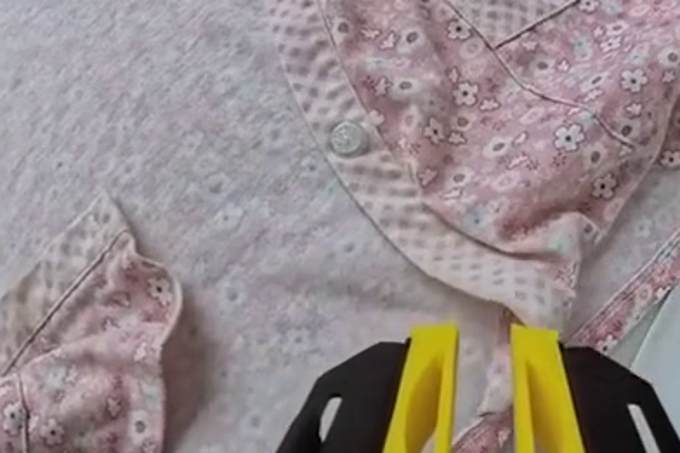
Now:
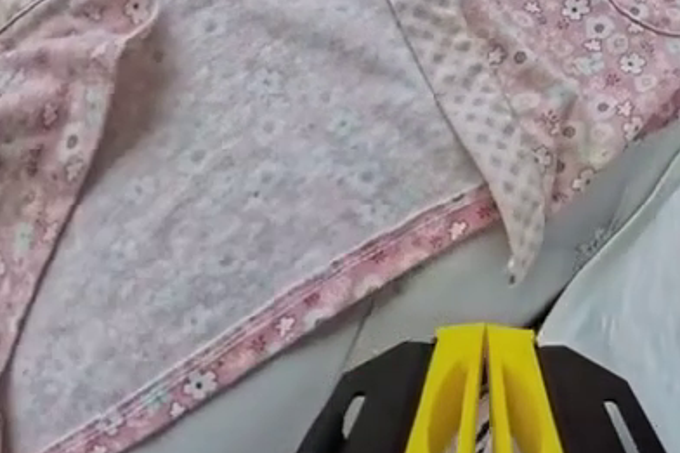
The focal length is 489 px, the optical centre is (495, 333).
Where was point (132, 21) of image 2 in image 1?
[160, 304]
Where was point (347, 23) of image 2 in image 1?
[358, 263]
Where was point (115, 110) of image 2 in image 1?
[170, 389]
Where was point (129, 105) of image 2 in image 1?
[181, 382]
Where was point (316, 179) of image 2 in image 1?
hidden
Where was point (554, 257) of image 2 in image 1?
hidden
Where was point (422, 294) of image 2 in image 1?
out of view
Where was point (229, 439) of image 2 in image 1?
out of view
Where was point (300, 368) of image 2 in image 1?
out of view
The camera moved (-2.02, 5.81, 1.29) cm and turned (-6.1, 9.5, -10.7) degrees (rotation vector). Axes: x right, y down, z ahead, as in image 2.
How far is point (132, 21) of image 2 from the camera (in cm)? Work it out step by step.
Match in image 1: (160, 304)
Lens distortion: too large to triangulate
Estimated depth ≈ 12.6 cm
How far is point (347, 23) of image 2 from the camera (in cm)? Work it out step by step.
Match in image 1: (358, 263)
Lens distortion: too large to triangulate
Estimated depth ≈ 16.0 cm
